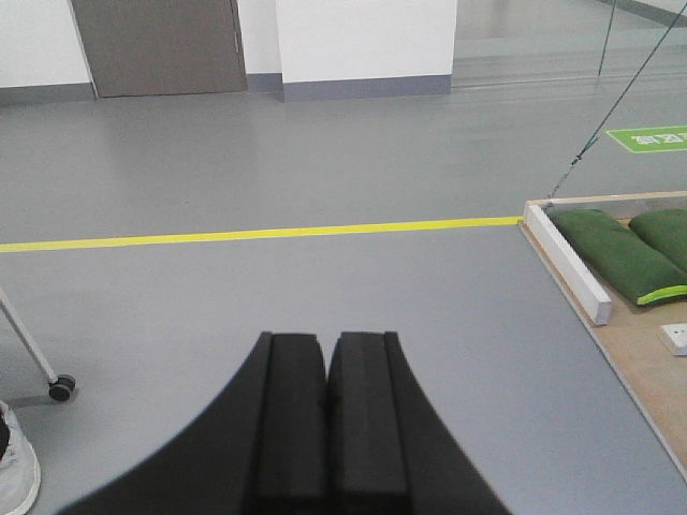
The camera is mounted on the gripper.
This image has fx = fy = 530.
Which object lies further away from the lens, the point at (18, 364) or the point at (274, 189)? Reply in plain English.
The point at (274, 189) is the farther one.
Estimate the true distance between the point at (274, 189) and the point at (18, 364). Reply in plain English.
Approximately 1.10 meters.
camera-to-point at (263, 187) minus camera-to-point at (388, 266)? Reply in plain English.
0.53 meters.
Verify: the point at (275, 234) has smaller depth from the camera than the point at (346, 149).
yes
Is the gap between the camera and the point at (317, 318) smaller than 3 meters?
yes
Find the distance between the point at (346, 149) and the point at (263, 187). Reply in plain English.
0.49 meters
dist the point at (275, 234) to the point at (317, 318)? Reply in plain English.
About 0.48 meters apart.
